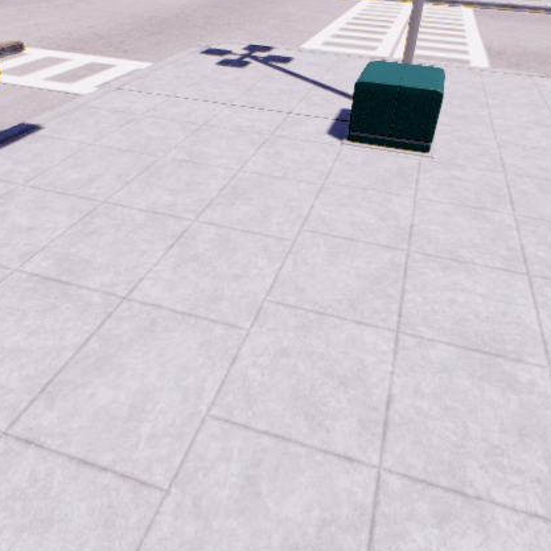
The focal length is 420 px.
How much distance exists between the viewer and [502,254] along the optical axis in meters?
4.63

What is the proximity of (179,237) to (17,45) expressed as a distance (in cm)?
367

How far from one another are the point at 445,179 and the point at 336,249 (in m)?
2.49

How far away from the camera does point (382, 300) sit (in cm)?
405

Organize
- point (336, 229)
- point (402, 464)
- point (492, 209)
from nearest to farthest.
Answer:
point (402, 464)
point (336, 229)
point (492, 209)

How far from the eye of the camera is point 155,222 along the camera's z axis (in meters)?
5.03

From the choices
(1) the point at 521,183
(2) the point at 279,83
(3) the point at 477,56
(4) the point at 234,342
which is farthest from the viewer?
(3) the point at 477,56

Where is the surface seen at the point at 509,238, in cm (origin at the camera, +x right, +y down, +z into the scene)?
(277, -45, 486)

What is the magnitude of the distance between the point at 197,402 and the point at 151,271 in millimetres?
1641

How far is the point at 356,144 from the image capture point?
6.76m

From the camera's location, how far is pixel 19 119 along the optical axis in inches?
318

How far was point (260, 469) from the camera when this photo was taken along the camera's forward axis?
2848 mm

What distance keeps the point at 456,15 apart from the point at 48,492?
24.2 m

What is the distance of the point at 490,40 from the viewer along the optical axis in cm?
1509

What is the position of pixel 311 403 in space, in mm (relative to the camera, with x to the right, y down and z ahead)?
(273, 942, 3211)

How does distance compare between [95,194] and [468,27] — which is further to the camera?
[468,27]

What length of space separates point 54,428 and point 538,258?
192 inches

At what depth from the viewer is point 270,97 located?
8.59m

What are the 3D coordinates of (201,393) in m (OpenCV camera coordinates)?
(-0.55, 0.88, 3.30)

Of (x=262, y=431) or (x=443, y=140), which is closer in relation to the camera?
(x=262, y=431)

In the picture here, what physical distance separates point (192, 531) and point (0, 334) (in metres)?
2.38

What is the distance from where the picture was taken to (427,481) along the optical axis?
2789 millimetres
